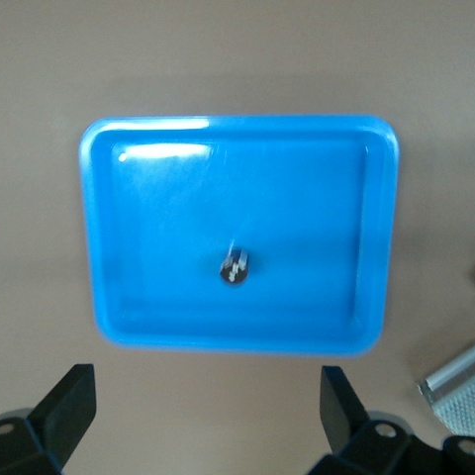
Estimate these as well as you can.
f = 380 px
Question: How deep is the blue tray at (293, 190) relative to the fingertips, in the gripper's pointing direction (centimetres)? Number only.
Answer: 27.1

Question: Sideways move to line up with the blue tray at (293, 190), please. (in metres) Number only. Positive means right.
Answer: 0.078

